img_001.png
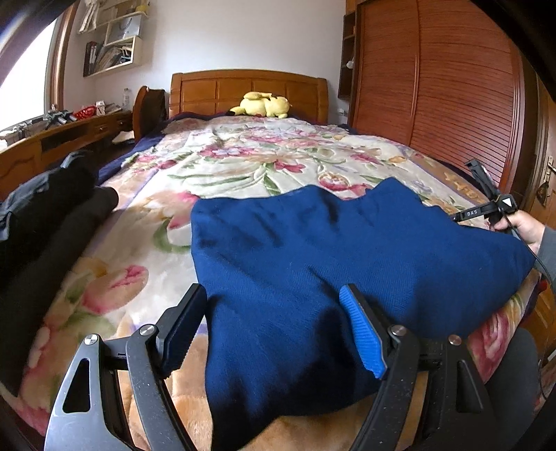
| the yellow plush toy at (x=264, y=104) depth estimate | 143.3 cm |
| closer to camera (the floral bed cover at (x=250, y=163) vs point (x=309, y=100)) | The floral bed cover at (x=250, y=163) |
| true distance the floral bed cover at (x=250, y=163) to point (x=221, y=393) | 56.4 cm |
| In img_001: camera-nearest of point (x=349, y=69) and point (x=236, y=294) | Point (x=236, y=294) |
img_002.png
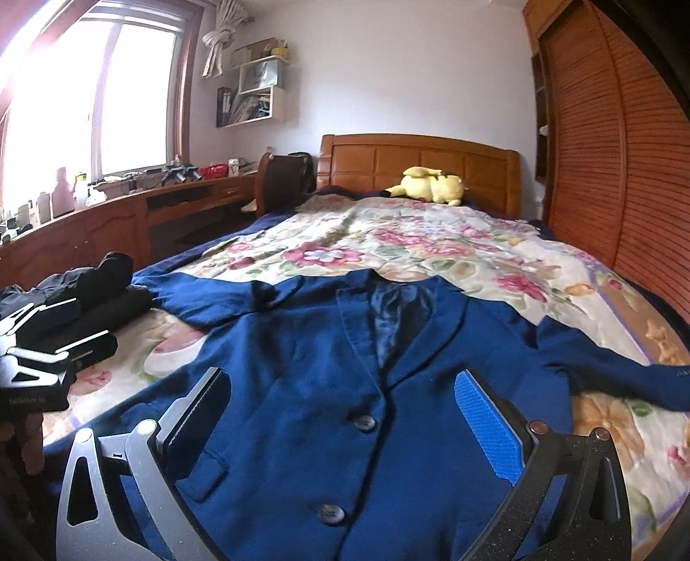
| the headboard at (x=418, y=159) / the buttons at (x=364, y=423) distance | 175.2 cm |
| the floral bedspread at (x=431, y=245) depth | 84.1 cm |
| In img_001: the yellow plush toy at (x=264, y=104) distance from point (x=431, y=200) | 140.7 cm |
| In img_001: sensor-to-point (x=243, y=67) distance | 148.1 cm |
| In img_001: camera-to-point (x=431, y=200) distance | 46.8 cm |
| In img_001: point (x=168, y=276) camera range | 20.3 cm |
